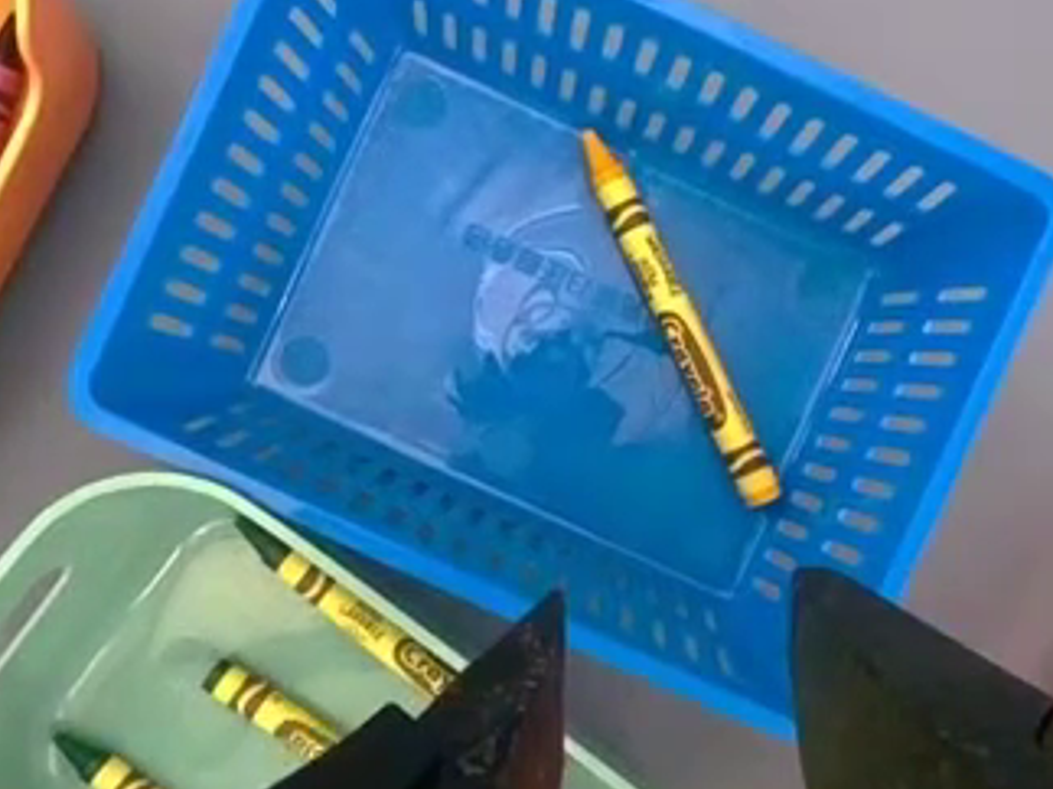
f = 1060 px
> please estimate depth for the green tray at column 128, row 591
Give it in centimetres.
It's 23.2 centimetres away.
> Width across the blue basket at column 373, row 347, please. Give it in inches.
Something like 5.9 inches.
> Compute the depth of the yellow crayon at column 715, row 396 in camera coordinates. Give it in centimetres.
About 23.6 centimetres from the camera.
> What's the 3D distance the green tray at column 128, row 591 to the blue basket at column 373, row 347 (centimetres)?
About 7.6 centimetres apart.
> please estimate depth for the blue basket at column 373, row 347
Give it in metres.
About 0.241 metres from the camera.
